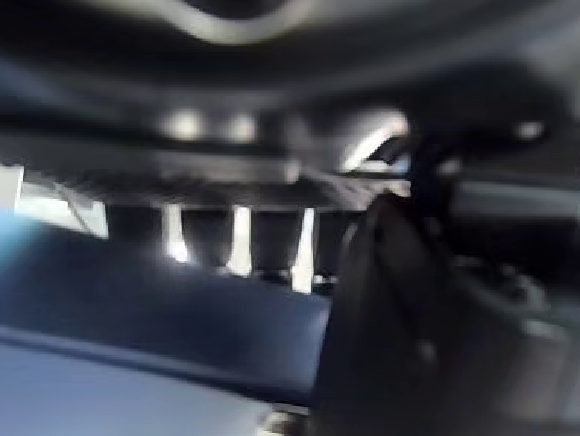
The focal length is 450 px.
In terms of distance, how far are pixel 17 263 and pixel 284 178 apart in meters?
0.06

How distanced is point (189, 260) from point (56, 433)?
0.150 ft

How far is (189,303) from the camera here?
0.294 feet

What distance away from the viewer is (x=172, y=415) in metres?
0.08

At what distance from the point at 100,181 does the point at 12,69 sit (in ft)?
0.06

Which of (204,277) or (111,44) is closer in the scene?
(111,44)

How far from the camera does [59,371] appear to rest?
0.230 feet

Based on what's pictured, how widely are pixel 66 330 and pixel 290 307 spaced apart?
0.158ft

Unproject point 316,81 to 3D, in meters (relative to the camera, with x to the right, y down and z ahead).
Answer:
(0.003, -0.015, 0.053)

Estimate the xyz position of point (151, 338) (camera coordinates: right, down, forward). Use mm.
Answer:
(-25, 22, 78)

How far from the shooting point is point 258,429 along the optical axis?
8.3 centimetres

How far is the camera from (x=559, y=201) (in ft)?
0.18

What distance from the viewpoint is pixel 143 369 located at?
0.239ft

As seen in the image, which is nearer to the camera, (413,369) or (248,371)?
(413,369)

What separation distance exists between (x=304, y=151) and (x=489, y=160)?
0.068 ft

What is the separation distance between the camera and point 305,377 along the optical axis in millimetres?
85

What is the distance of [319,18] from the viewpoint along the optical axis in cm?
5.0

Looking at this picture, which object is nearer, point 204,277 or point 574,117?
point 574,117

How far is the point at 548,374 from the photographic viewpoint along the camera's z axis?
41mm

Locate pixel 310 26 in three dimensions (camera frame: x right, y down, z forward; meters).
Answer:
(0.002, -0.019, 0.051)

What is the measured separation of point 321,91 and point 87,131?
0.03 meters
